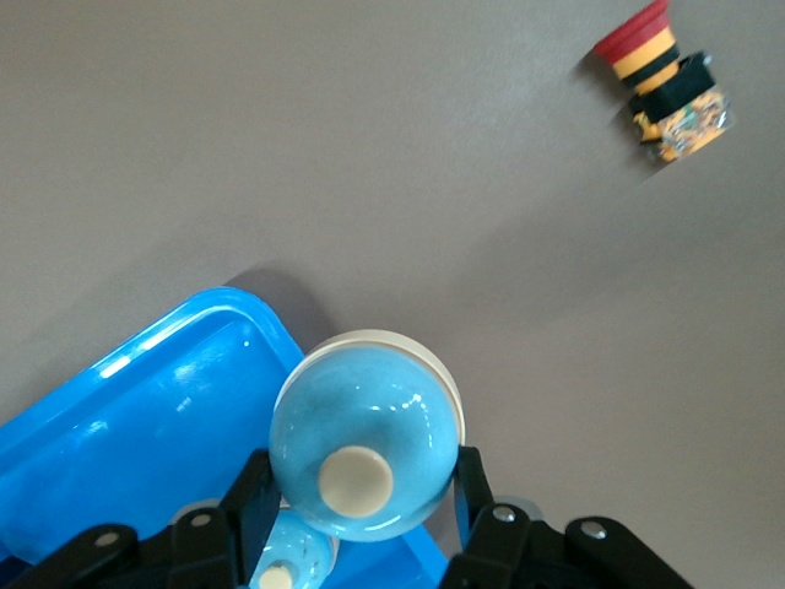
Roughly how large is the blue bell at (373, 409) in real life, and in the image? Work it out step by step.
Real span ≈ 6.3 cm
Edges: (332, 536), (398, 334)
Span in the image = √((398 - 332)² + (536 - 334)²) = 213 px
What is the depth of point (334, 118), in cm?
28.2
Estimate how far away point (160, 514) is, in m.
0.324
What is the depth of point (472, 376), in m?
0.304
